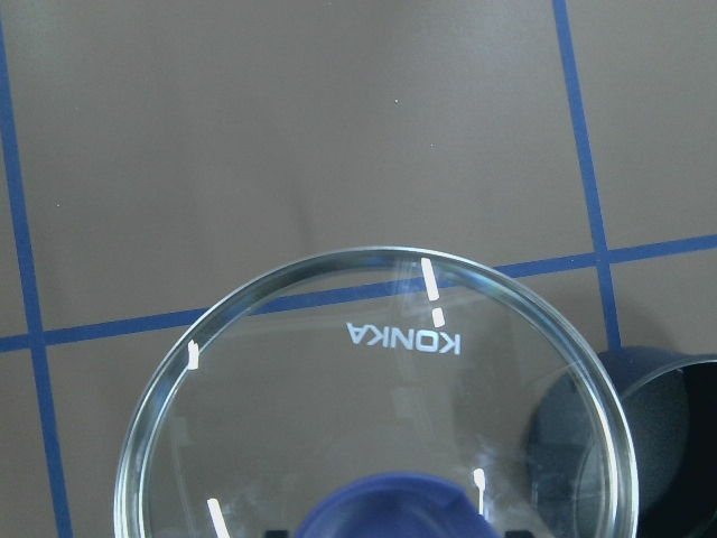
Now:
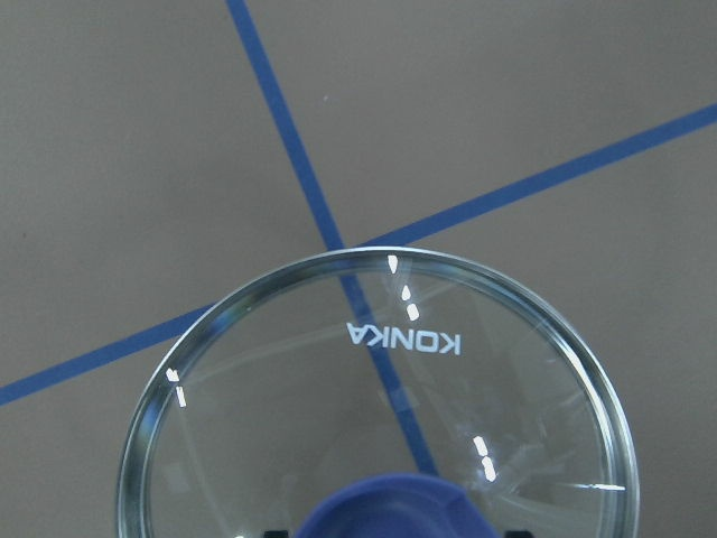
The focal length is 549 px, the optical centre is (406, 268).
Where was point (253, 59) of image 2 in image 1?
[3, 149]
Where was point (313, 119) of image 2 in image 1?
[41, 210]
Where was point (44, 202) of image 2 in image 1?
out of view
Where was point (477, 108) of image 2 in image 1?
[181, 234]
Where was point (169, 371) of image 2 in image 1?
moved
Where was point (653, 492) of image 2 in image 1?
out of view
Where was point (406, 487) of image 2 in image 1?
moved
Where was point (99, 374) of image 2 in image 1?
out of view
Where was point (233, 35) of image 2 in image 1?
out of view
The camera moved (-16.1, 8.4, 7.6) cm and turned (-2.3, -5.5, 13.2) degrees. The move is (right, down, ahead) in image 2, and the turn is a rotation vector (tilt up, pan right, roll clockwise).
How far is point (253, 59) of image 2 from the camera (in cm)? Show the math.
In image 1: (3, 149)
Lens distortion: small
Without the rotation = (3, 149) rotated by (2.3, 5.5, -13.2) degrees = (59, 219)
Disparity in x = 59 − 253 = -194 px
Pixels from centre = 59 − 406 = -347 px
Depth = (focal length × move right − pixels from centre × move ahead) / disparity = (549 × (-16.1) − (-347) × 7.6) / (-194) = (-8838.9 − (-2637.2)) / (-194) = -6201.7 / (-194) = 32.0 cm
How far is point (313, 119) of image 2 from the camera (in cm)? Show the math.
In image 1: (41, 210)
Lens distortion: small
Without the rotation = (41, 210) rotated by (2.3, 5.5, -13.2) degrees = (106, 266)
Disparity in x = 106 − 313 = -207 px
Pixels from centre = 106 − 406 = -300 px
Depth = (focal length × move right − pixels from centre × move ahead) / disparity = (549 × (-16.1) − (-300) × 7.6) / (-207) = (-8838.9 − (-2280)) / (-207) = -6558.9 / (-207) = 31.7 cm
